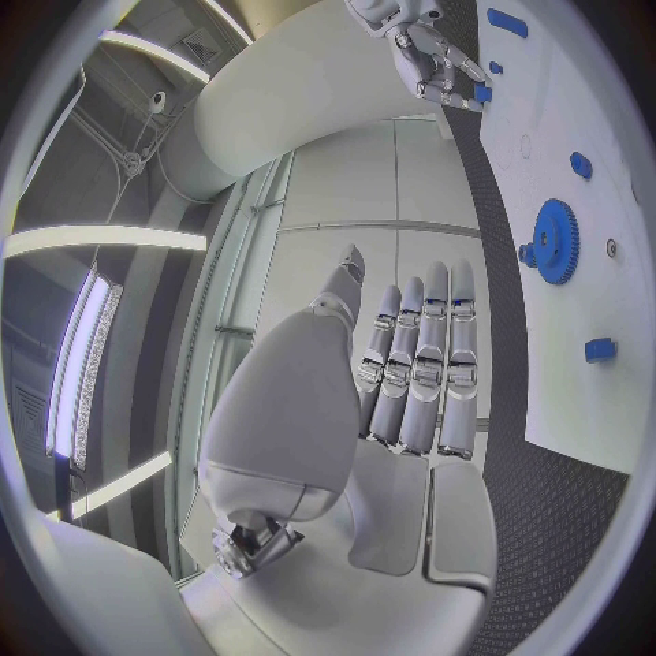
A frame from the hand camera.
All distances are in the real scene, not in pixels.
(1) Point <205, 360> to point <315, 153>, how far? Reply in plain English.
Solution: They're about 181 centimeters apart.
(2) What's nearer the camera in this picture, point <243, 155> or point <315, 153>? Reply in plain English.
Solution: It looks like point <243, 155> is nearer.
(3) At what distance from the camera does point <282, 286> appear? Reply in plain English.
Solution: I'd say 125 centimeters.
(4) Range to point <179, 242>? Reply in plain English.
Solution: Its depth is about 105 centimeters.
